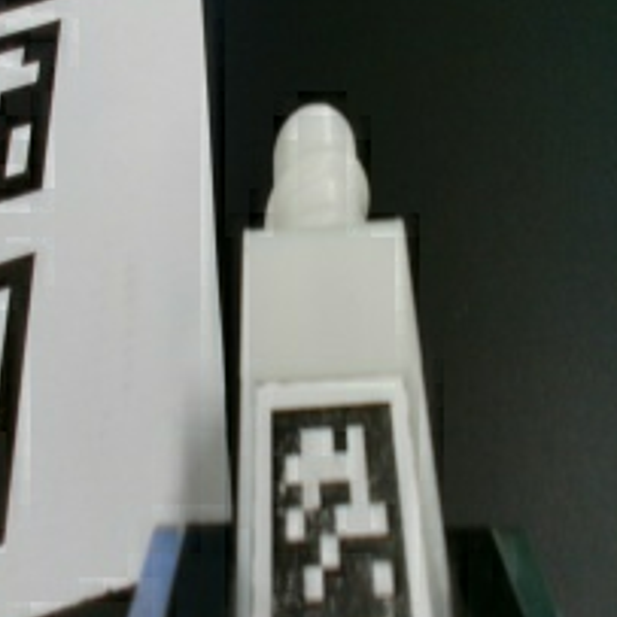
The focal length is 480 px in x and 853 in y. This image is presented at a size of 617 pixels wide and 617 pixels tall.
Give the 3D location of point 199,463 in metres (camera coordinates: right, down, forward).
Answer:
(-0.025, 0.020, 0.110)

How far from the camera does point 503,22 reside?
15.7cm

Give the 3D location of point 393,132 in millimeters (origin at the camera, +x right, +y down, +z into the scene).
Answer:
(25, -30, 143)

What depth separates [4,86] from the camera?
0.530 feet

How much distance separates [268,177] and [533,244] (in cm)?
7.2

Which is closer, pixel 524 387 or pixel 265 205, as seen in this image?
pixel 524 387

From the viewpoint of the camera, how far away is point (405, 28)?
0.524 ft

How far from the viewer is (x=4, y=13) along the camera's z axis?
177 mm

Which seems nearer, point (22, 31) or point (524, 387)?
point (524, 387)

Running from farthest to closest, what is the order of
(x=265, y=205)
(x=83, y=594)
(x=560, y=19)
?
(x=560, y=19) > (x=265, y=205) > (x=83, y=594)

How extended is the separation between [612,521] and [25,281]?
0.481 ft

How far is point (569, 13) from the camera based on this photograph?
0.516ft

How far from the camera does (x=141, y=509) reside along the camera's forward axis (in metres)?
0.107

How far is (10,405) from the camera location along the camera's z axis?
0.118m

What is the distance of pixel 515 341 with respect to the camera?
116 millimetres

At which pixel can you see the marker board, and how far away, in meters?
[65, 244], 0.135 meters

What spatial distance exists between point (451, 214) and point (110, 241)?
0.094 m

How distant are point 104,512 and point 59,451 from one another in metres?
0.016
